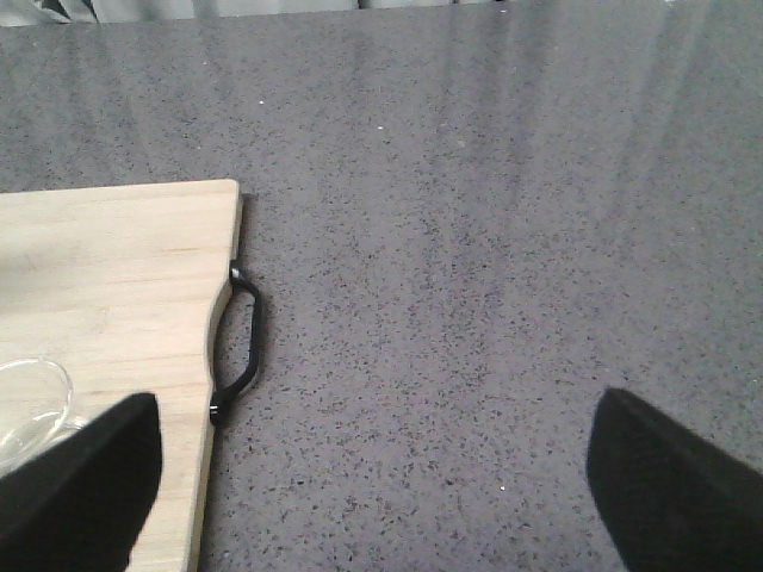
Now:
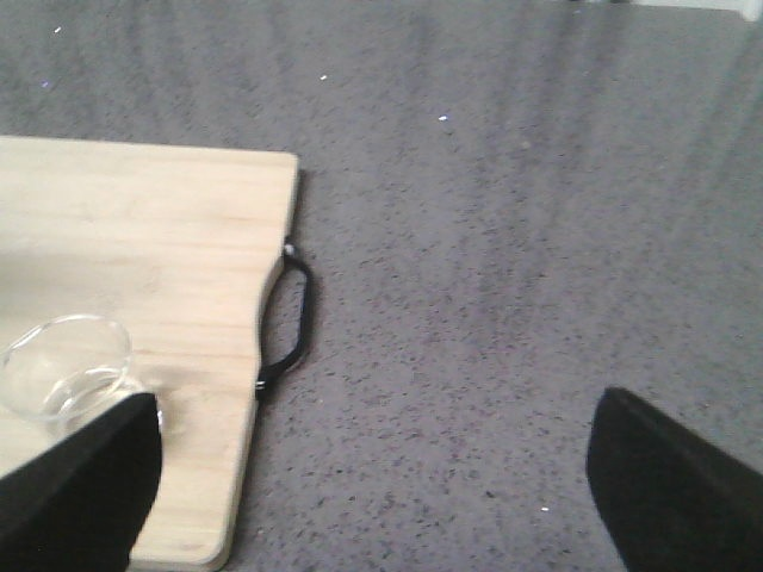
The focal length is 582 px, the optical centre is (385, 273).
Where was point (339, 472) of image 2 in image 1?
[300, 483]
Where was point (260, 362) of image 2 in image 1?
[213, 387]
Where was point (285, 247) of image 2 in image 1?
[231, 271]
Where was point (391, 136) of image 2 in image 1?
[330, 151]
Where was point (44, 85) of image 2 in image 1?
out of view
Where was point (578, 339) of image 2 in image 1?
[524, 323]
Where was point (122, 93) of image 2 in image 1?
[61, 141]
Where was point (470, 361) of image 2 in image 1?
[421, 358]
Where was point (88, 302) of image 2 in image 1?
[38, 349]
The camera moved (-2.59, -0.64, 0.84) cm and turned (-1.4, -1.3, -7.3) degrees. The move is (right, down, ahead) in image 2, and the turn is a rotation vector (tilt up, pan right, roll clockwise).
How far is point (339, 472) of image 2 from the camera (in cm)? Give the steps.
Same point in image 1: (300, 483)
Lens distortion: small
Without the rotation = (300, 483) rotated by (1.4, 1.3, 7.3) degrees = (289, 455)
Shift in x = 289 - 339 = -50 px
Pixels from centre = 289 - 385 = -96 px
Depth = (focal length * move right - pixels from centre * move ahead) / shift = (582 * (-2.59) - (-96) * 0.84) / (-50) = (-1507.38 - (-80.64)) / (-50) = -1426.74 / (-50) = 28.5 cm
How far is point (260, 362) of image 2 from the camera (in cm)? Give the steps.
Same point in image 1: (213, 387)
Lens distortion: small
Without the rotation = (213, 387) rotated by (1.4, 1.3, 7.3) degrees = (216, 350)
Shift in x = 216 - 260 = -44 px
Pixels from centre = 216 - 385 = -169 px
Depth = (focal length * move right - pixels from centre * move ahead) / shift = (582 * (-2.59) - (-169) * 0.84) / (-44) = (-1507.38 - (-141.96)) / (-44) = -1365.42 / (-44) = 31.0 cm
